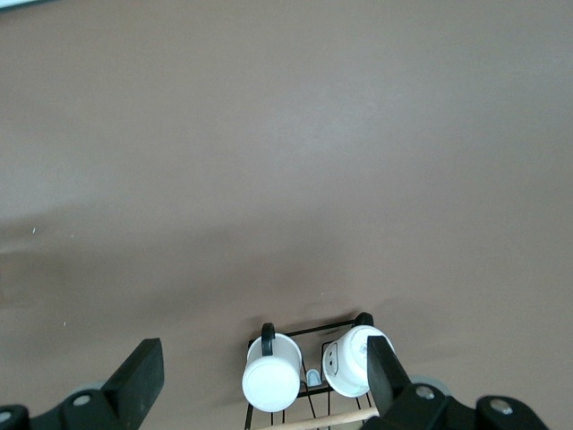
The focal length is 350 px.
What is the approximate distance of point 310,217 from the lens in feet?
2.057

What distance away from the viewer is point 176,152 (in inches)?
23.97

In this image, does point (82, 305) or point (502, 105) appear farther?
point (82, 305)

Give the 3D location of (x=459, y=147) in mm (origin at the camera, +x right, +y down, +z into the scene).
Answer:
(302, -122, 608)

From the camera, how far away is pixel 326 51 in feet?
1.914

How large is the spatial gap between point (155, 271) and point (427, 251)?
50.5cm

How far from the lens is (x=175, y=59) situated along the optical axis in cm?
58.5

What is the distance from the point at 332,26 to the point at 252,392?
1.953ft

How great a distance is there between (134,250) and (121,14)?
0.404 metres

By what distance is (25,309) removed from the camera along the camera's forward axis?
2.141 feet

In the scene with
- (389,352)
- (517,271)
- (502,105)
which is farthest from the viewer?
(517,271)

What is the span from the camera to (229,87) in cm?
59.2

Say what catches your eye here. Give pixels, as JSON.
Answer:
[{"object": "black wire rack", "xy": [311, 392]}]

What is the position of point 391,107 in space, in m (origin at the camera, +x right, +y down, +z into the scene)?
(0.178, -0.188, 0.598)

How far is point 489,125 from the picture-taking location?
1.976 feet

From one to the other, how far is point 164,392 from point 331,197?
1.654ft

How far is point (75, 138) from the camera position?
0.604 m
